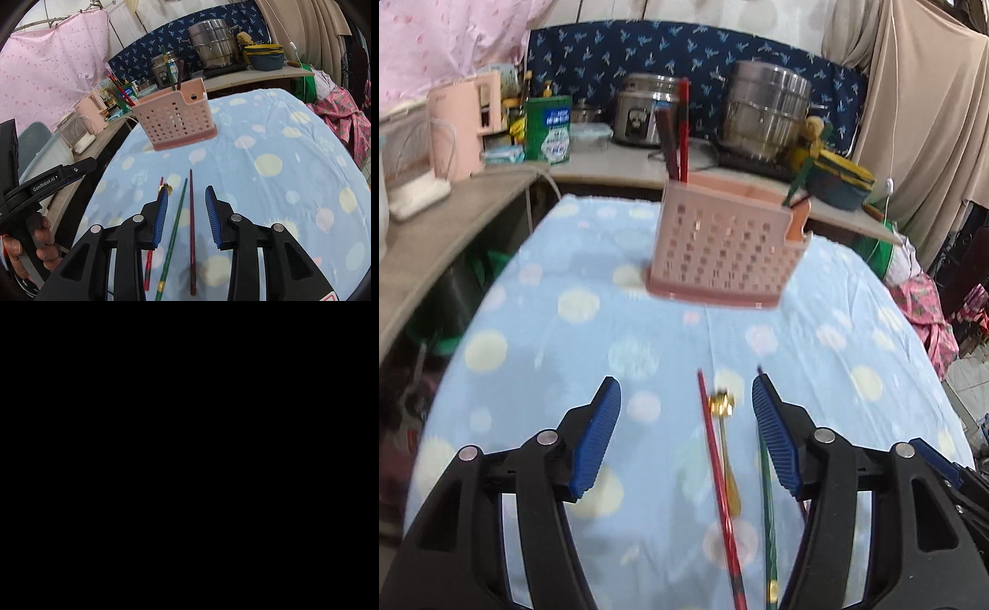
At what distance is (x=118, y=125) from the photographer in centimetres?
65.8

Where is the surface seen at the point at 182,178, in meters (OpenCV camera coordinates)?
(-0.009, 0.047, 0.296)

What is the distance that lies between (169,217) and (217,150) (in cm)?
17.6

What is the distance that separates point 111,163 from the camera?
46.1 cm

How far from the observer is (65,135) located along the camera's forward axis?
63.6 cm

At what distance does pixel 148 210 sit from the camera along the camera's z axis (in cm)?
8.5

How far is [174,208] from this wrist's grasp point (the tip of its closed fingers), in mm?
136

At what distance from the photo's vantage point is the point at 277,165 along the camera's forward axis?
0.741ft

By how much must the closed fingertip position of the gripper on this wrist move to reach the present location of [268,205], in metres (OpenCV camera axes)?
(0.124, 0.040, 0.055)

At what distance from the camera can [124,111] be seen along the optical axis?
31.81 inches

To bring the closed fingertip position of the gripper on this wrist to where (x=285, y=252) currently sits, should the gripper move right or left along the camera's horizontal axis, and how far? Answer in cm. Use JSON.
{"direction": "right", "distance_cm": 4.5}

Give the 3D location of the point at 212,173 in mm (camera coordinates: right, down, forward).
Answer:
(50, 35, 275)

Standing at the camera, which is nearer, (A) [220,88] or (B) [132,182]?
(B) [132,182]

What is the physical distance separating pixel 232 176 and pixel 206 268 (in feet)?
0.537

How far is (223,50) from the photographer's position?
2.113ft

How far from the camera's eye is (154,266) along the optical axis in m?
0.175

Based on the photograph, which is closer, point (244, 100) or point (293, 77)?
point (244, 100)

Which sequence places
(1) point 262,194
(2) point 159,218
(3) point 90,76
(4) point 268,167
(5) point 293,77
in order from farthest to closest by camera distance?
(3) point 90,76, (5) point 293,77, (4) point 268,167, (1) point 262,194, (2) point 159,218

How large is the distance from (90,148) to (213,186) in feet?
2.072

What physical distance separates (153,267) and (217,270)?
101mm

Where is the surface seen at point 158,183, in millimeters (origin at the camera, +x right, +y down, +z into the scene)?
(-63, 62, 311)

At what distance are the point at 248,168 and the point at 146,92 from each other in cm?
85.0

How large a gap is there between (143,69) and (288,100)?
4.019 feet

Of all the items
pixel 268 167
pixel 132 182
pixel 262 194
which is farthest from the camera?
pixel 132 182

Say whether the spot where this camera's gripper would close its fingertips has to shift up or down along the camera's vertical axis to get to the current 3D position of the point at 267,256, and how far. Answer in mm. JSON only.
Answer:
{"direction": "down", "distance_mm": 19}

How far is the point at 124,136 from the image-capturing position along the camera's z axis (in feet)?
2.709

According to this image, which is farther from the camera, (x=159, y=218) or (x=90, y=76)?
(x=90, y=76)
